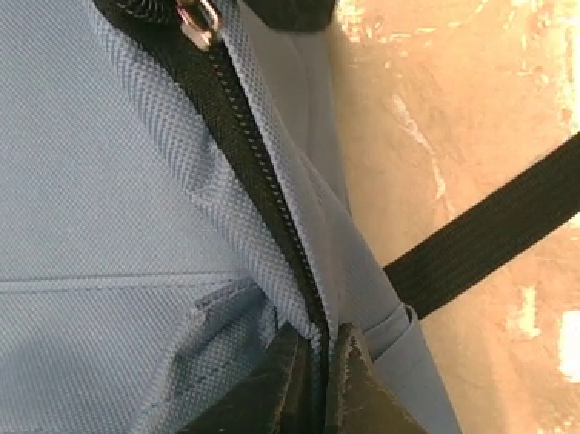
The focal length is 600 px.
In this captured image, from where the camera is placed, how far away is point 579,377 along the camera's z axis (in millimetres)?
226

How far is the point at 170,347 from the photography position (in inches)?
6.08

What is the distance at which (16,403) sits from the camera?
0.567 ft

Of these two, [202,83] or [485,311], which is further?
[485,311]

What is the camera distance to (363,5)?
248 millimetres

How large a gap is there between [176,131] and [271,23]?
2.9 cm

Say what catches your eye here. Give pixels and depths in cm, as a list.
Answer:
- black zipper (226, 130): 12.0 cm

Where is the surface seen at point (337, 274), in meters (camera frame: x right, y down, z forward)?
(0.012, 0.015, 0.152)

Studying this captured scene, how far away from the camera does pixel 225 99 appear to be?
12.0 centimetres

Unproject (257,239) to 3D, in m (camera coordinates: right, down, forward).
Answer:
(-0.006, 0.005, 0.128)

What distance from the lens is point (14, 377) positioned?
0.17 metres

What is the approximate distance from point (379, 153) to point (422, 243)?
41 millimetres

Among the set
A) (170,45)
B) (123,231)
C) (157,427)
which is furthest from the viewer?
(123,231)

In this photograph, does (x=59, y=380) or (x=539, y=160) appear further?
(x=539, y=160)

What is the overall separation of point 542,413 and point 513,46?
0.485 feet

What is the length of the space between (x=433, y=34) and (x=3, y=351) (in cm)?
18.9

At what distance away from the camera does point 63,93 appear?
170mm

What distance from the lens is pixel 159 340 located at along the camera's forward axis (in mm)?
159
